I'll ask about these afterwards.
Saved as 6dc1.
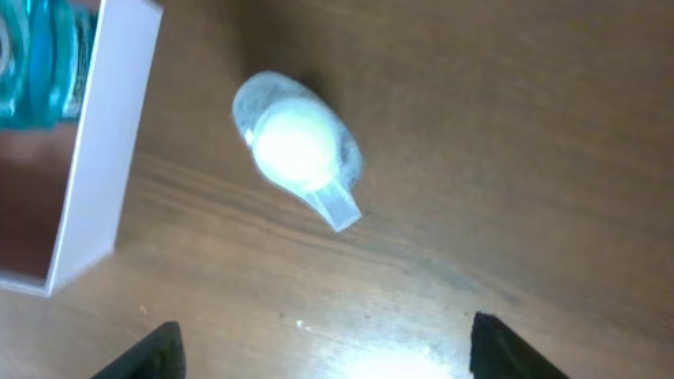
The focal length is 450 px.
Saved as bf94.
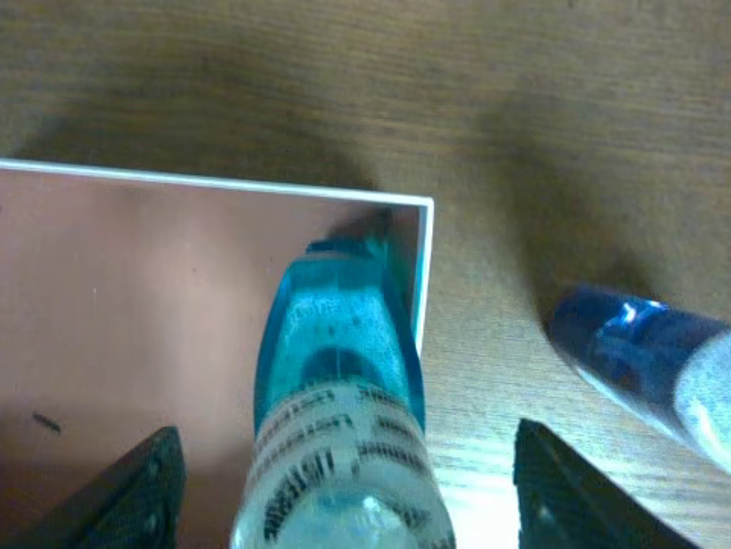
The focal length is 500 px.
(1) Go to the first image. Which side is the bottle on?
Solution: left
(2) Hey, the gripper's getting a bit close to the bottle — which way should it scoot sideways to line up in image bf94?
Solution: right
